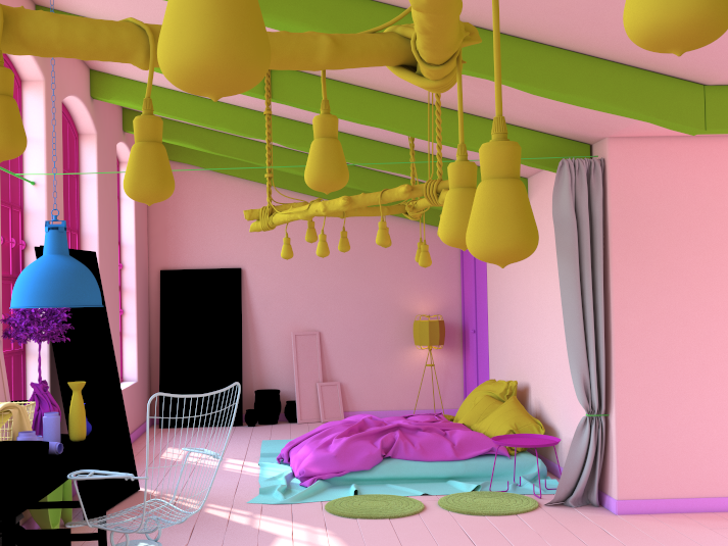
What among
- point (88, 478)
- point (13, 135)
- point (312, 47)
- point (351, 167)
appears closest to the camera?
point (13, 135)

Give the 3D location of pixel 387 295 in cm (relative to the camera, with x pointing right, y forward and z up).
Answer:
(33, 1305, -32)

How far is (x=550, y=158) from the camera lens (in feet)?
24.5

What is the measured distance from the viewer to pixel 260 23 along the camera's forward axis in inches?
31.4

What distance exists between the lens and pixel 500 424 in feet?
29.0

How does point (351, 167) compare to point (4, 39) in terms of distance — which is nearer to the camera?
point (4, 39)

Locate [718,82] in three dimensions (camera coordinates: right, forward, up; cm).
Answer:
(207, 543, 112)

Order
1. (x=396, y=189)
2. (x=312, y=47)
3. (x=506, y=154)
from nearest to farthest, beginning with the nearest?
1. (x=506, y=154)
2. (x=312, y=47)
3. (x=396, y=189)

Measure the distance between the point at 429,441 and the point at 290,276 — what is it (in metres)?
4.91

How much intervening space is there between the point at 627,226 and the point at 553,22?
2.54 meters

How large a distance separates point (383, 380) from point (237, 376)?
210 cm

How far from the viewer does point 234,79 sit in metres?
0.79

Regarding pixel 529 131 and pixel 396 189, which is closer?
pixel 396 189

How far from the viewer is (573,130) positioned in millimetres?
7202

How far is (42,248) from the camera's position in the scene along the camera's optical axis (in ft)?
23.4

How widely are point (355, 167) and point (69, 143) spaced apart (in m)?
3.55

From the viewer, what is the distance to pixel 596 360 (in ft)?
23.9

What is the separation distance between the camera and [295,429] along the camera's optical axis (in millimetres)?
12052

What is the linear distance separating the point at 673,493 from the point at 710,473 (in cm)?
33

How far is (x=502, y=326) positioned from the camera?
10696 mm

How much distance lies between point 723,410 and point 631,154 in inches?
83.4

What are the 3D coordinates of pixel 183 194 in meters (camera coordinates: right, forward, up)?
(-2.58, 12.85, 1.12)

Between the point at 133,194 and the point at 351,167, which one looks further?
the point at 351,167
